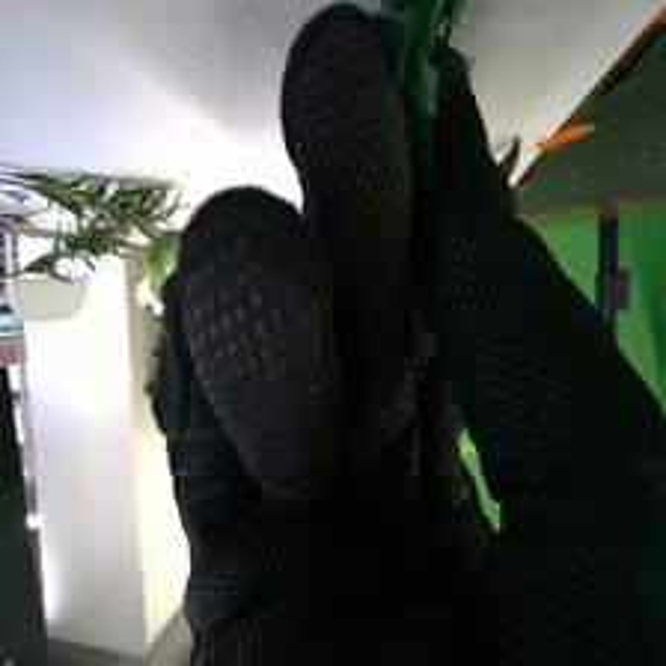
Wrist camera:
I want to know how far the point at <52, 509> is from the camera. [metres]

3.086 metres

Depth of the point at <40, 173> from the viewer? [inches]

5.7 inches

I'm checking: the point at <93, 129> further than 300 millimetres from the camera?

no

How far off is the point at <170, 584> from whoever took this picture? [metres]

3.238 metres

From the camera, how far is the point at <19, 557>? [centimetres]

73.7 centimetres

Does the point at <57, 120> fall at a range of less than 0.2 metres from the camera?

yes

